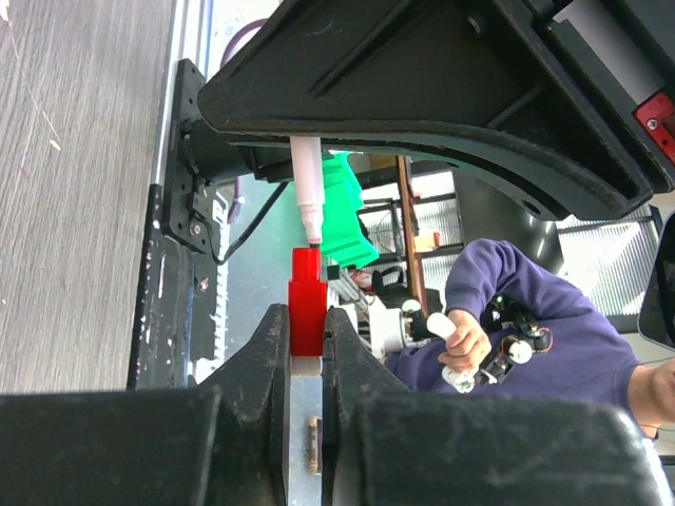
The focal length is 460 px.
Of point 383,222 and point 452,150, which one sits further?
point 383,222

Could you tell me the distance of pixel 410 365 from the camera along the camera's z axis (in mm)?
1040

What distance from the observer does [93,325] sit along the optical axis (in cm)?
30.2

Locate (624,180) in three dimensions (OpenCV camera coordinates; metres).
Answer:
(0.068, -0.017, 0.111)

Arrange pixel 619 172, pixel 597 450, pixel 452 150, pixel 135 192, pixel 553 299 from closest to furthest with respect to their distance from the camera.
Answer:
pixel 597 450 < pixel 619 172 < pixel 452 150 < pixel 135 192 < pixel 553 299

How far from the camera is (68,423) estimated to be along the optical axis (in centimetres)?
3.1

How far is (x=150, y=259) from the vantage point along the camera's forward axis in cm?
37.2

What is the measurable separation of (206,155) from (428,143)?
337 mm

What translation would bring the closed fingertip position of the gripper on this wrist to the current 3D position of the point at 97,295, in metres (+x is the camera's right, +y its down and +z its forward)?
(-0.158, 0.011, 0.161)

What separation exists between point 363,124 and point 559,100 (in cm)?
4.8

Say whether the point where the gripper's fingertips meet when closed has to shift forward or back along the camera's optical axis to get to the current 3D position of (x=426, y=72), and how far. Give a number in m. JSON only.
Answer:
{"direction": "back", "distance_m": 0.025}

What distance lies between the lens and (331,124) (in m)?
0.128

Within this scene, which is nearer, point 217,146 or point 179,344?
point 179,344

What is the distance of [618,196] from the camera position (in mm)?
111

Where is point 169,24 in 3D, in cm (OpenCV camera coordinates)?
(-17.3, -23.5, 45.8)

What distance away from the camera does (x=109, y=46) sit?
36.0 cm

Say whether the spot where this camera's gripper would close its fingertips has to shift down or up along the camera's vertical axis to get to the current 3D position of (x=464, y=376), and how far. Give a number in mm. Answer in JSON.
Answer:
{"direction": "down", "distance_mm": 209}

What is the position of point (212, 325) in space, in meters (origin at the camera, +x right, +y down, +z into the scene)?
(-0.125, 0.072, 0.448)

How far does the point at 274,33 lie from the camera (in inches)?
5.07

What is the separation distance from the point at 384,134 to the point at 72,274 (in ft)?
0.835

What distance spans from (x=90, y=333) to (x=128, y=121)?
0.592 feet

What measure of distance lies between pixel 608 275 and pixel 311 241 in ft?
12.689

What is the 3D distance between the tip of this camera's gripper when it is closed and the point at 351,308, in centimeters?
85.7

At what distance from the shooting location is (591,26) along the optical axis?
108 mm

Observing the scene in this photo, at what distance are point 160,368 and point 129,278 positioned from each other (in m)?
0.079

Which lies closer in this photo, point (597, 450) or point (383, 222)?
point (597, 450)

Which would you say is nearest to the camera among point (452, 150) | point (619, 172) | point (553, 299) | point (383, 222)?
point (619, 172)
